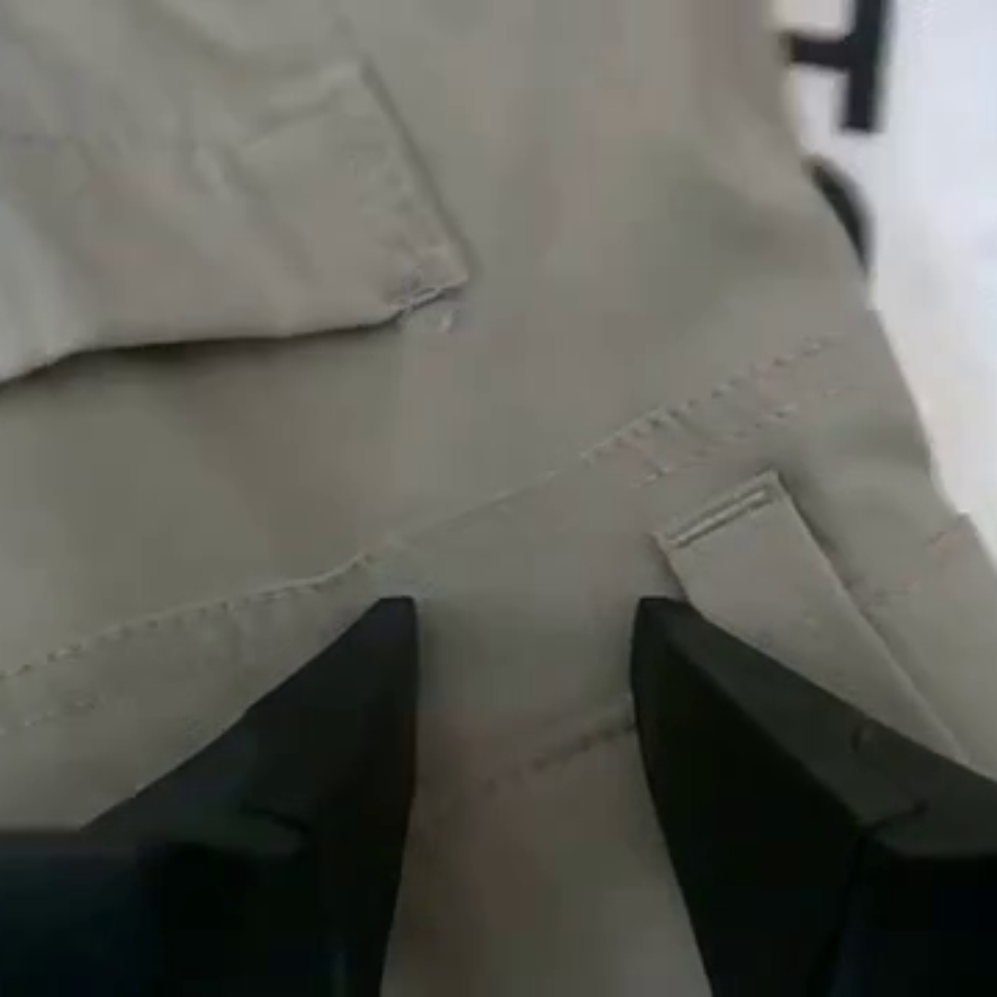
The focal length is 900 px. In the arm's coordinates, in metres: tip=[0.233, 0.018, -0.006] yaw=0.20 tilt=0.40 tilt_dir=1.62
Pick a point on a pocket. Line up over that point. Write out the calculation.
Pocket: at (751, 566)
Going straight down, the gripper lands at: (534, 652)
Error right in the image ≈ 0.027 m
Error up in the image ≈ 0.011 m
Image right, in the arm's axes = (cos(yaw), sin(yaw)) = (cos(0.20), sin(0.20)) = (0.980, 0.199)
Image up, in the arm's axes = (-sin(yaw), cos(yaw)) = (-0.199, 0.980)
Move = error right * image right + error up * image up = 0.027 * (0.980, 0.199) + 0.011 * (-0.199, 0.980) = (0.024, 0.016) m
Goal = tip + move = (0.233, 0.018) + (0.024, 0.016) = (0.257, 0.034) m
Length of the move = sqrt(0.024^2 + 0.016^2) = 0.029 m
Already lined up (within 0.02 m)? 0.029 >= 0.02, so no
